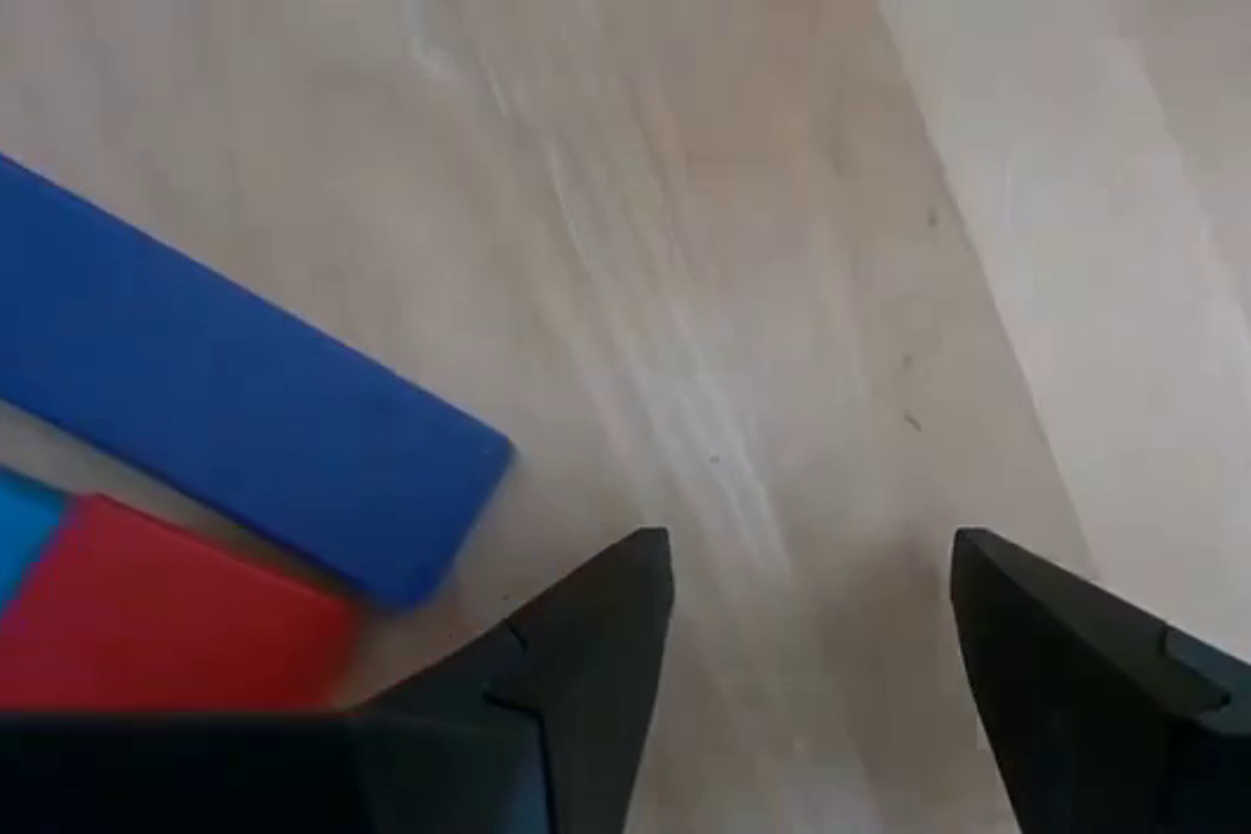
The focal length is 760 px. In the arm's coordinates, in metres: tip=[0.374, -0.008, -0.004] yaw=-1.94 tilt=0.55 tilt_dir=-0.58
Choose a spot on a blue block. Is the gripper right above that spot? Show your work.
Blue block: pixel (141, 352)
Going straight down, the gripper lands at: (798, 554)
Error right in the picture ≈ -0.085 m
Error up in the picture ≈ 0.024 m
Picture right, in the arm's axes = (cos(yaw), sin(yaw)) = (cos(-1.94), sin(-1.94)) = (-0.361, -0.933)
Picture up, in the arm's axes = (-sin(yaw), cos(yaw)) = (0.933, -0.361)
Move = error right · picture right + error up · picture up = -0.085 · (-0.361, -0.933) + 0.024 · (0.933, -0.361) = (0.053, 0.071) m
Target = tip + move = (0.374, -0.008) + (0.053, 0.071) = (0.427, 0.063) m
Distance to move = √(0.053² + 0.071²) = 0.089 m
Lined up (within 0.02 m)? 0.089 ≥ 0.02, so no
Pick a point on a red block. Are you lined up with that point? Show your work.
Red block: pixel (148, 624)
Going straight down, the gripper lands at: (798, 554)
Error right in the picture ≈ -0.078 m
Error up in the picture ≈ -0.009 m
Picture right, in the arm's axes = (cos(yaw), sin(yaw)) = (cos(-1.94), sin(-1.94)) = (-0.361, -0.933)
Picture up, in the arm's axes = (-sin(yaw), cos(yaw)) = (0.933, -0.361)
Move = error right · picture right + error up · picture up = -0.078 · (-0.361, -0.933) + (-0.009) · (0.933, -0.361) = (0.020, 0.076) m
Target = tip + move = (0.374, -0.008) + (0.020, 0.076) = (0.394, 0.068) m
Distance to move = √(0.020² + 0.076²) = 0.079 m
Lined up (within 0.02 m)? 0.079 ≥ 0.02, so no
